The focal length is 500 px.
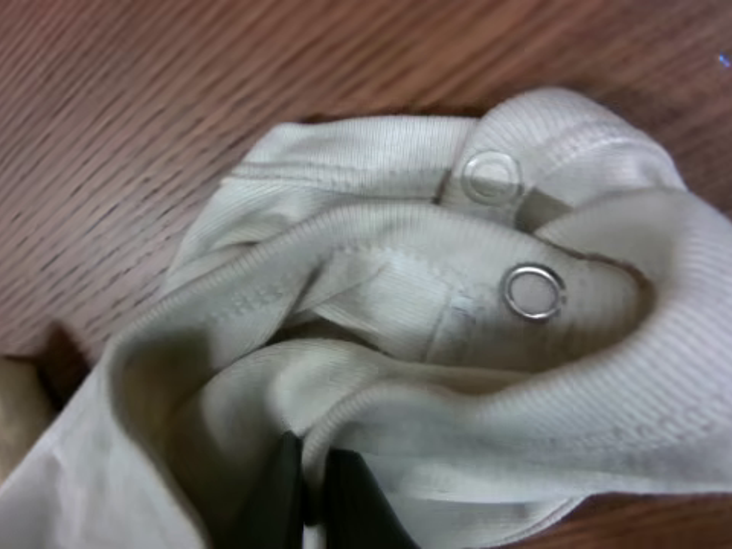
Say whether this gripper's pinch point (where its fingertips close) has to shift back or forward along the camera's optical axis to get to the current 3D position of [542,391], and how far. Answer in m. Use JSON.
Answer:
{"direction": "back", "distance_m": 0.023}

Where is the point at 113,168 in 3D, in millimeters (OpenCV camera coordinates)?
(-59, -25, 111)

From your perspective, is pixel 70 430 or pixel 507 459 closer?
pixel 507 459

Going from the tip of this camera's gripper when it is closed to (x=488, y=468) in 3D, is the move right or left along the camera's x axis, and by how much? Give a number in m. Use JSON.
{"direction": "right", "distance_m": 0.029}

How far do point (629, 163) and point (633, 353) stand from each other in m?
0.028

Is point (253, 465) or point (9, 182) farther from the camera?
point (9, 182)

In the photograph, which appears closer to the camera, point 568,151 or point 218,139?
point 568,151

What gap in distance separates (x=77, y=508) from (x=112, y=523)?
1.2 cm

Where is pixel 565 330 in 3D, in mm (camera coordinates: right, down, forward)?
(32, 9, 82)

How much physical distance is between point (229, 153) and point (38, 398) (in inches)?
3.36

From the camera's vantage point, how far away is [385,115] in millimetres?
93

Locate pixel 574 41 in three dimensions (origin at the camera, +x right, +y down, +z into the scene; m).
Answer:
(0.034, -0.038, 0.083)

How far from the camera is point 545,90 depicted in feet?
0.269

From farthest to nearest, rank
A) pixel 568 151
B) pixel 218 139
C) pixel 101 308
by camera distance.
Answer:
pixel 101 308
pixel 218 139
pixel 568 151

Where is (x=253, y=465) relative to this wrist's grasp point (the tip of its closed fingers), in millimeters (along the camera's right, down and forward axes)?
(-14, 3, 1)

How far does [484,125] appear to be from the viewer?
8.3 centimetres

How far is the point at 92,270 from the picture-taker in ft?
0.396

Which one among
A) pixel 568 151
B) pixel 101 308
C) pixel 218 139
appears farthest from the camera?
pixel 101 308

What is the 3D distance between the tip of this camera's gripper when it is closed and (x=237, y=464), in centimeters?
1.7

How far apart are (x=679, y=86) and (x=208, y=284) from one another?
85mm

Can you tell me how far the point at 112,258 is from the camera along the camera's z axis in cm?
11.8

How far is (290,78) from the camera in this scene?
9.6cm

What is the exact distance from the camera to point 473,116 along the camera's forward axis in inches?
3.54

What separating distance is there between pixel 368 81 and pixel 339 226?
29mm

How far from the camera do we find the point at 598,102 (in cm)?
8.5

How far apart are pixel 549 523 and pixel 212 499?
0.066 meters

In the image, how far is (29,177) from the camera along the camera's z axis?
0.119 m
